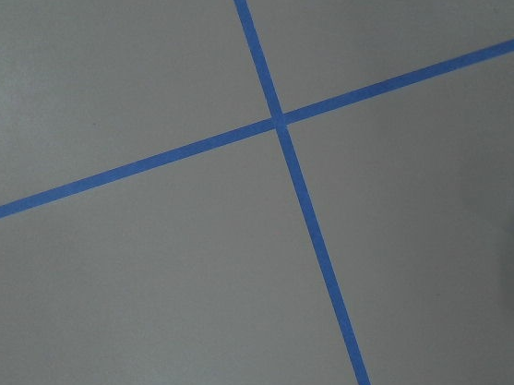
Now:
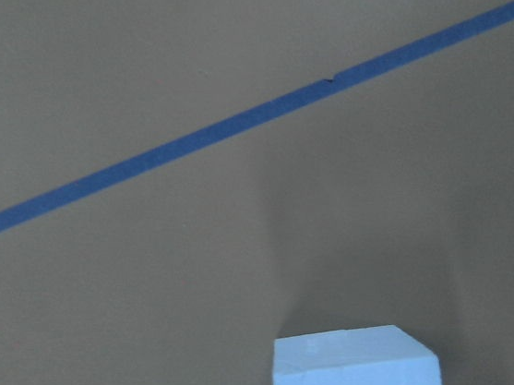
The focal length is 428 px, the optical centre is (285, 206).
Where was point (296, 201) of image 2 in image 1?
out of view
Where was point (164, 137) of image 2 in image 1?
[469, 48]
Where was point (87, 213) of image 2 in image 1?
[420, 91]
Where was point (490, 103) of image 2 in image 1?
out of view
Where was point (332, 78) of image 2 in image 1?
out of view
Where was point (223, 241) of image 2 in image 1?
[500, 116]
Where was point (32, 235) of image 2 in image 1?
[387, 102]
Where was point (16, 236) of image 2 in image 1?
[377, 101]
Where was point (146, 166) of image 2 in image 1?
[457, 66]
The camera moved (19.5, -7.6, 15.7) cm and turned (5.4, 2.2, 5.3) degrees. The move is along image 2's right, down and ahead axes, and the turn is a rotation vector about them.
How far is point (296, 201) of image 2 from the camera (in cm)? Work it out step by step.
In image 1: out of view, so can't triangulate
Depth ≈ 22.3 cm
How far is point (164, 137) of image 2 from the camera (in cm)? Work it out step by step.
In image 1: (469, 48)
Lens distortion: small
With the camera's turn undone = (469, 48) rotated by (-5.4, -2.2, -5.3) degrees = (432, 80)
Disparity in x = 432 − 164 = 268 px
Pixels from centre = 432 − 285 = 147 px
Depth = (focal length × move right − pixels from centre × move ahead) ÷ disparity = (428 × 19.5 − 147 × 15.7) ÷ 268 = (8346 − 2307.9) ÷ 268 = 6038.1 ÷ 268 = 22.5 cm
